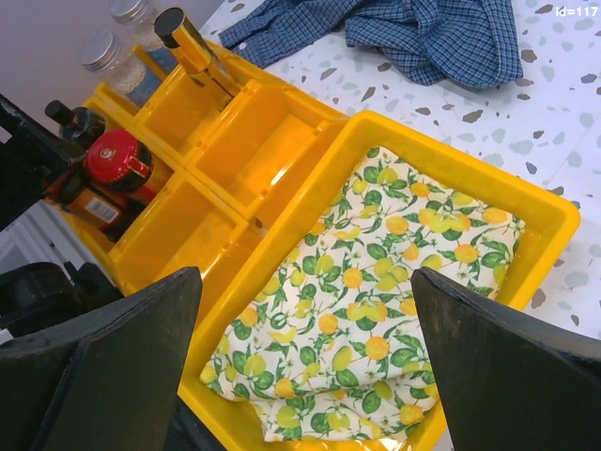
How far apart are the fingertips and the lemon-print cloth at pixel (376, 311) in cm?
23.1
